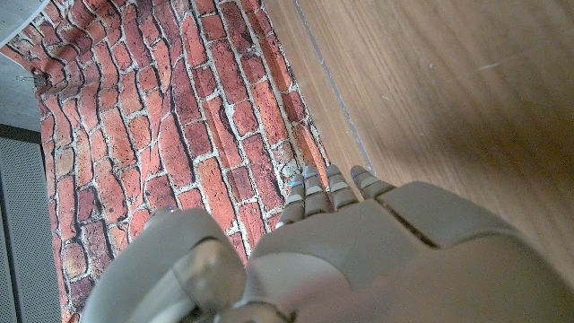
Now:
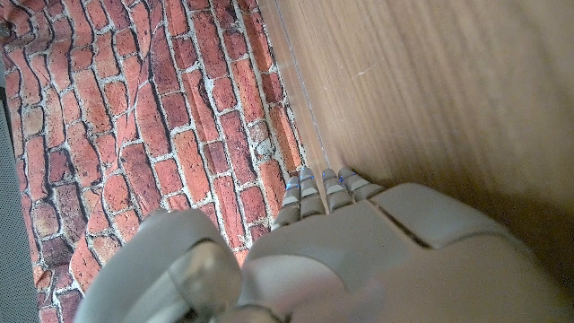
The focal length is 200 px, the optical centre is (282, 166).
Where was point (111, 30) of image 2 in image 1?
[135, 69]
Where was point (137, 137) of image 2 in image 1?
[161, 169]
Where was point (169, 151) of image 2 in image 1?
[193, 180]
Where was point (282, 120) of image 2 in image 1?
[306, 139]
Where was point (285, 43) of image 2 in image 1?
[312, 57]
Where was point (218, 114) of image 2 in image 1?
[240, 139]
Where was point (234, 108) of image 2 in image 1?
[256, 131]
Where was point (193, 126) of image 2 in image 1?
[215, 153]
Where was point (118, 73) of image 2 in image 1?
[142, 108]
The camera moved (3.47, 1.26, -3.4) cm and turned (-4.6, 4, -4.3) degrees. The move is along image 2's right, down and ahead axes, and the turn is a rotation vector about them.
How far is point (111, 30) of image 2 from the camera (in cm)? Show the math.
Match in image 1: (135, 69)
Lens distortion: small, but non-square pixels can throw off triangulation
Depth ≈ 64.4 cm
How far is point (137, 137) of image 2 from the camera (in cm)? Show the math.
Match in image 1: (161, 169)
Lens distortion: small
Without the rotation = (161, 169) rotated by (4.6, -4, 4.3) degrees = (141, 143)
Shift in y = 143 - 137 = 6 px, too small to triangulate
Depth ≈ 53.0 cm
